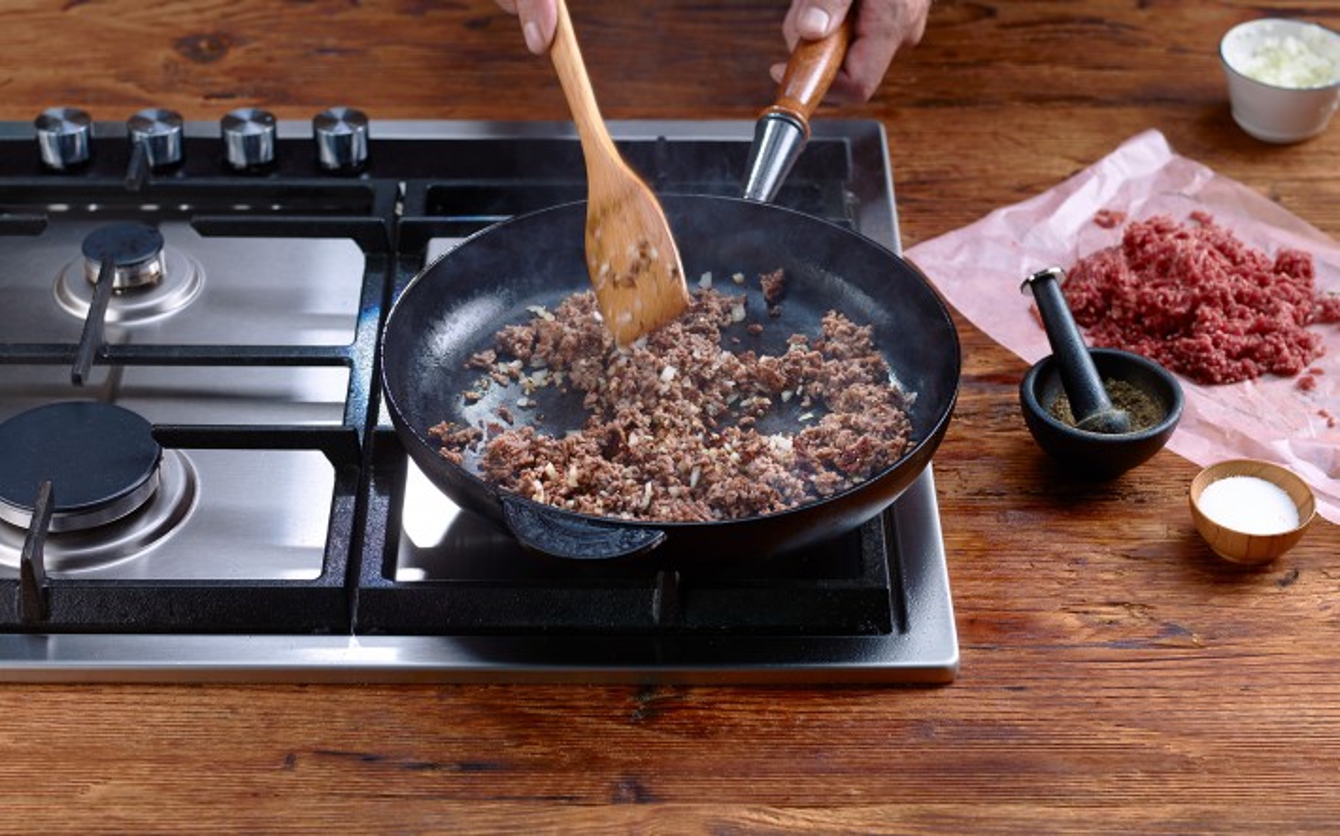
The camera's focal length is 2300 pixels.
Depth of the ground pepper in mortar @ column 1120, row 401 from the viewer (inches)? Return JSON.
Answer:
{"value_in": 48.0}
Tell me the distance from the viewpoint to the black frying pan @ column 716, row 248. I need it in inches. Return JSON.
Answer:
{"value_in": 52.6}
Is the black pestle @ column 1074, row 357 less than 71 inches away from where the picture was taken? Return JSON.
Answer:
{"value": true}
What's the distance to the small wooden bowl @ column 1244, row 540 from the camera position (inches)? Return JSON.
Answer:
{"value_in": 45.1}
